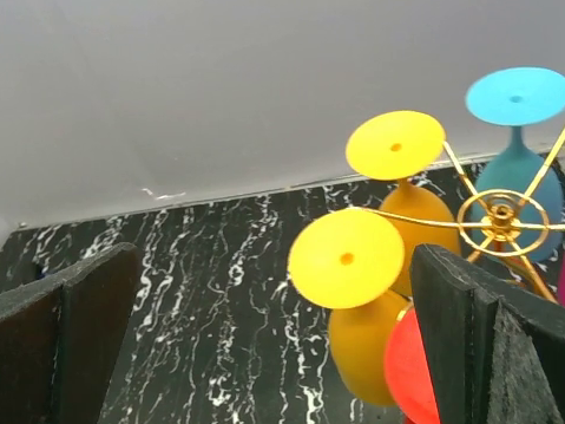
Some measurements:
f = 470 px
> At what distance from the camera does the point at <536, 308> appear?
8.9 centimetres
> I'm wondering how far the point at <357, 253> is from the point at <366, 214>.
3.0 centimetres
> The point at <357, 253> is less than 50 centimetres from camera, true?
yes
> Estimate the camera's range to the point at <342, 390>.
58.7 centimetres
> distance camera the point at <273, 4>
65.9 centimetres
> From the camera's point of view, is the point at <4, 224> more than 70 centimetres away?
yes
